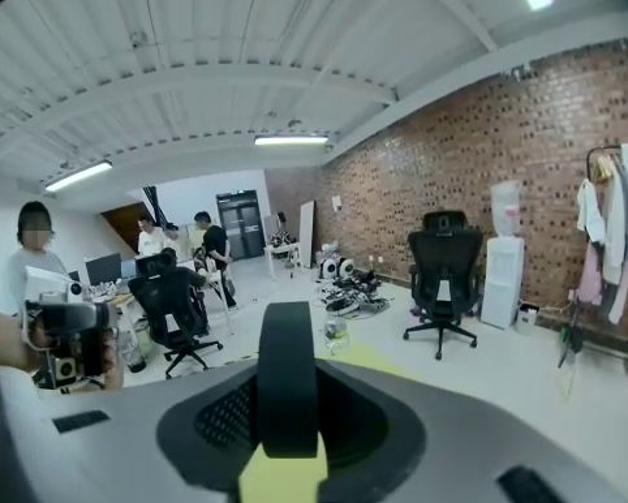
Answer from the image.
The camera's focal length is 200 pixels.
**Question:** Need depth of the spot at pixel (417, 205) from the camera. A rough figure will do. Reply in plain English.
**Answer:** I'd say 2.5m.

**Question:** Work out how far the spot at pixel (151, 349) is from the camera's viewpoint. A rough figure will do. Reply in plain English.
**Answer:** Roughly 1.8m from the viewpoint.

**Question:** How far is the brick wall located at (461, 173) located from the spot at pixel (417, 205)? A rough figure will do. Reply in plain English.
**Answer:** About 0.7m.

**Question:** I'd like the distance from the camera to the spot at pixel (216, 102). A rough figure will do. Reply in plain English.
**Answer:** That's 2.0m.

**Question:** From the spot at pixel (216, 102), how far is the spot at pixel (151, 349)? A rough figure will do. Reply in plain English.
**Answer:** I'd say 3.3m.

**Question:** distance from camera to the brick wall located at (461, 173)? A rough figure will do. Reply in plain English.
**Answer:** The depth is 1.9m.

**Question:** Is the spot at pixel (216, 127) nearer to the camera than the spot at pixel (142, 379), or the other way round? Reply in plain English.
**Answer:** The spot at pixel (142, 379) is nearer the lens.

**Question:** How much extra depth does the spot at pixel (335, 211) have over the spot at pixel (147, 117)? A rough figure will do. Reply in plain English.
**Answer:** 2.6m farther.

